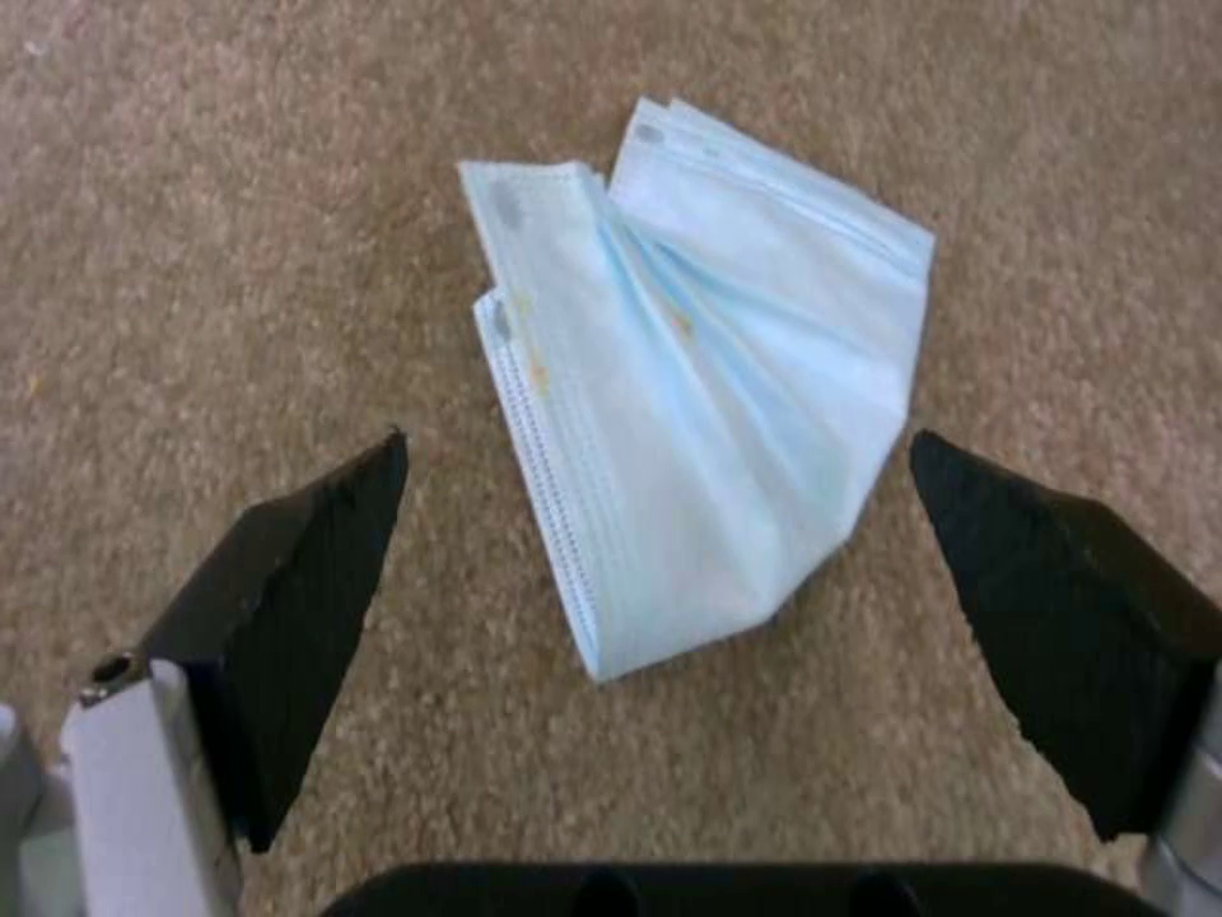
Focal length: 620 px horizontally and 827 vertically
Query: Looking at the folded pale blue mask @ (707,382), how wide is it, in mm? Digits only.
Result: 112
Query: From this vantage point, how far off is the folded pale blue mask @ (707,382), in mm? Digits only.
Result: 143
